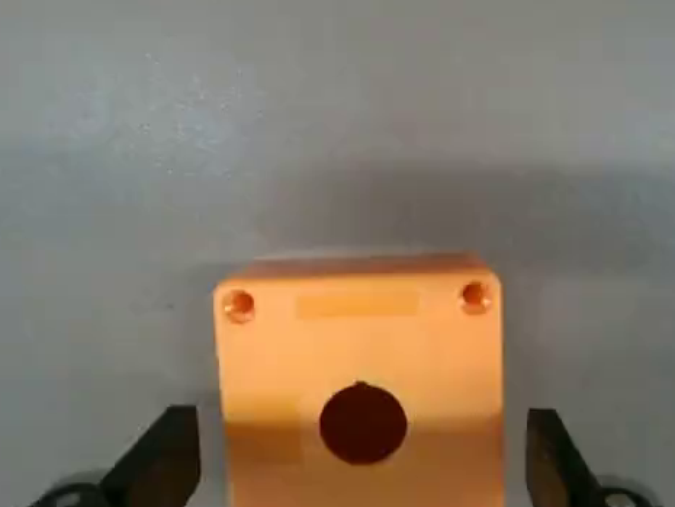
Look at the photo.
[request] need to line up on the orange button box @ (360, 358), how much each way
[reply] Getting the TCP in line with the orange button box @ (360, 358) takes 0.0 centimeters left and 2.1 centimeters up.
